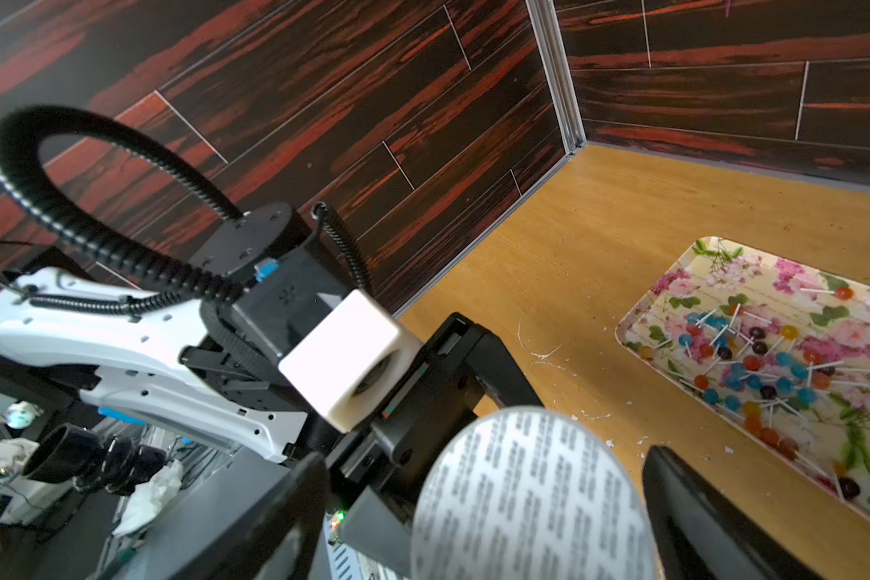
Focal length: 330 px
To put the flowered tray near (637, 313) at the image centre by turning the camera, should the camera turn left or right?
Right.
If the flowered tray near (637, 313) were pushed sideways toward the image's nearest edge, would it go left or right?
Right.
